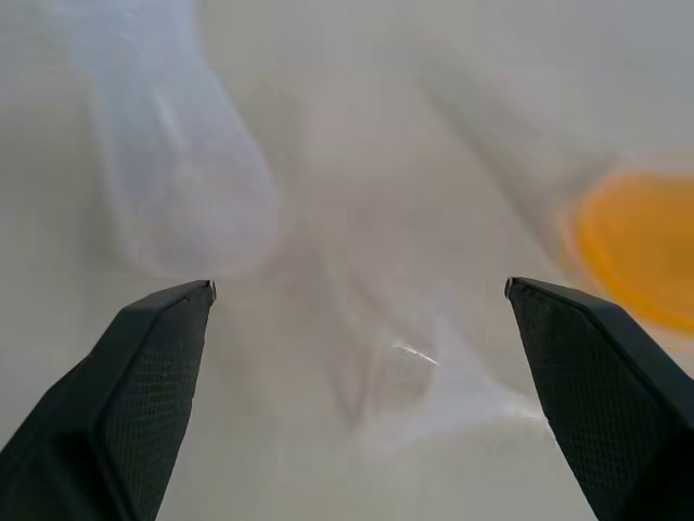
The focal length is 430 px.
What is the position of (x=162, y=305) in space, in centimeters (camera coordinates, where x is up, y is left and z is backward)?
(-0.8, 3.1, -7.4)

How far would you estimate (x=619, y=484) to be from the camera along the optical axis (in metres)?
0.06

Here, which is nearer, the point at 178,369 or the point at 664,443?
the point at 664,443

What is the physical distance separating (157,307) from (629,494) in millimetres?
78

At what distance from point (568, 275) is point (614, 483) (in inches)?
6.01

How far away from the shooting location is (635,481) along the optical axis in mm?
59

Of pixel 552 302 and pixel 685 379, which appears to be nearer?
pixel 685 379

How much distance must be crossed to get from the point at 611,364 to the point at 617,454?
0.01 meters

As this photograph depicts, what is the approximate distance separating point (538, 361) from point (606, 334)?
23mm

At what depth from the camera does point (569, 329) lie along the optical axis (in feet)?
0.24

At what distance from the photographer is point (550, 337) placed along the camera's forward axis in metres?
0.08

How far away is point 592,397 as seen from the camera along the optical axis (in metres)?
0.07

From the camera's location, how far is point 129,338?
0.07 metres

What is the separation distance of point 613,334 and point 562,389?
1.6 centimetres

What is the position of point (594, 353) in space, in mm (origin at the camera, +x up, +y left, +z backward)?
(-15, -41, -68)

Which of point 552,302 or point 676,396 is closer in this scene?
point 676,396

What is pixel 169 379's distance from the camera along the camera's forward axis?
0.07m

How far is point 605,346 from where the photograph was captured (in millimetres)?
65

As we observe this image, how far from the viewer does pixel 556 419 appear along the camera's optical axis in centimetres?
7.8

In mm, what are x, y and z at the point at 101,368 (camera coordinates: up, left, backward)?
(-15, 34, -60)
